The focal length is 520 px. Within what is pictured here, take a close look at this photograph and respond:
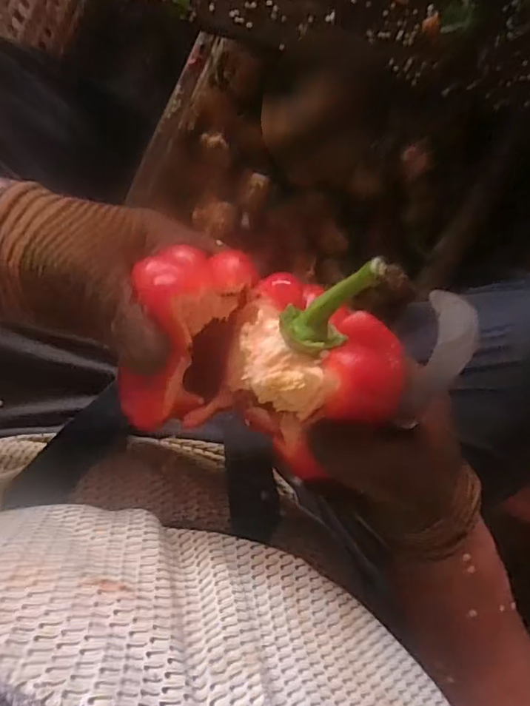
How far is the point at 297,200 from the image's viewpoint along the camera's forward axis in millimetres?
607

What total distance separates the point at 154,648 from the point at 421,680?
14.8 centimetres

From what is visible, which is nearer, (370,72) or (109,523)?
(109,523)

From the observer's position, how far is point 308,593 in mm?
268

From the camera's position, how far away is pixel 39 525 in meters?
0.236

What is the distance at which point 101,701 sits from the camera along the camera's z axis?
161 millimetres

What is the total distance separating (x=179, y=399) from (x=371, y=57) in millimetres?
379

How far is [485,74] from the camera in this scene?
475 mm

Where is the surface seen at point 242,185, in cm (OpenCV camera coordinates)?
(-2.5, -18.7, 57.6)

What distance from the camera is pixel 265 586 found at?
0.264 metres

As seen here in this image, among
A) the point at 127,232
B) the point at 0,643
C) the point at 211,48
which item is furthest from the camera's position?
the point at 211,48

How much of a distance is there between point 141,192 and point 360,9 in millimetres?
275

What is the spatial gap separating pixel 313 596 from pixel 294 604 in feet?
0.040

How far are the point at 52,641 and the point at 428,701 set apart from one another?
18.6 centimetres

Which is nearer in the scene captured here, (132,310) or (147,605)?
(147,605)

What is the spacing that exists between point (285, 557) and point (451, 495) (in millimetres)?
98

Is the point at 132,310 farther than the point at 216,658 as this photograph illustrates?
Yes

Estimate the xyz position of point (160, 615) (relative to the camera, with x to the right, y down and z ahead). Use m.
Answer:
(-0.042, 0.106, 0.208)

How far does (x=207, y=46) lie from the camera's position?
1.758 feet

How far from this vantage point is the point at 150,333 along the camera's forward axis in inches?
9.21

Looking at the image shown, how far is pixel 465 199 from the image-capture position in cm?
61.2

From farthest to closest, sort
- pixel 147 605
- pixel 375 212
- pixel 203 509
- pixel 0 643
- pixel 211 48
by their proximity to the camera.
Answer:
pixel 375 212 > pixel 211 48 > pixel 203 509 > pixel 147 605 > pixel 0 643

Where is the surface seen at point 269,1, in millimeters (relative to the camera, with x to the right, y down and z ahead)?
(4, -308, 453)
